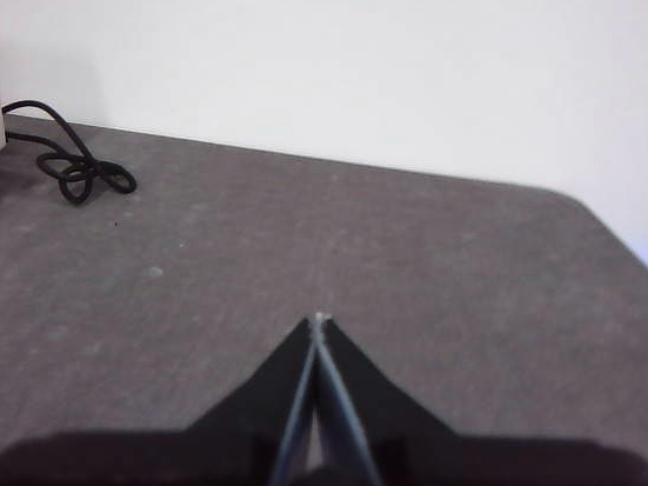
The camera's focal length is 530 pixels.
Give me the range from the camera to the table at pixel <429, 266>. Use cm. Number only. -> 56.8
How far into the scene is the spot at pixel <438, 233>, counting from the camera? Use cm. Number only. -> 64.2
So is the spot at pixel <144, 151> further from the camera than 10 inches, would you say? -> yes
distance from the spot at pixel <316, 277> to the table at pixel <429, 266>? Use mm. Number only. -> 131
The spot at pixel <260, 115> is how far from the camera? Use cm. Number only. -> 79.5
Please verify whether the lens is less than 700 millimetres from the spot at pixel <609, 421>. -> yes
